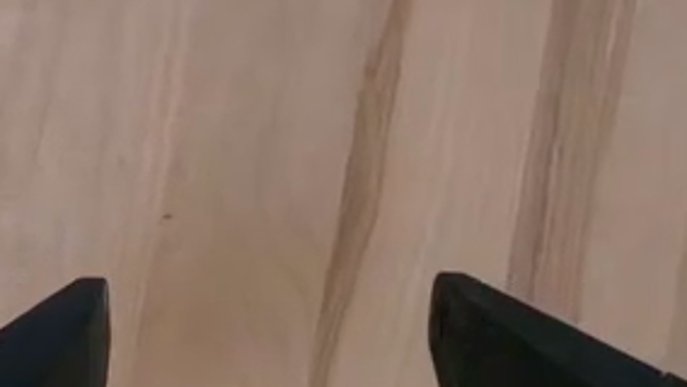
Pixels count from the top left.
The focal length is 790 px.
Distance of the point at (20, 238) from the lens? Roughly 19.3cm.
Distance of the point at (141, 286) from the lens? Roughly 19.9cm.
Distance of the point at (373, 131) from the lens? Roughly 21.3cm.
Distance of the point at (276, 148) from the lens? Roughly 20.8cm.
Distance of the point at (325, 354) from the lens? Roughly 20.9cm.
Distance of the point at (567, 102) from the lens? Roughly 22.4cm.
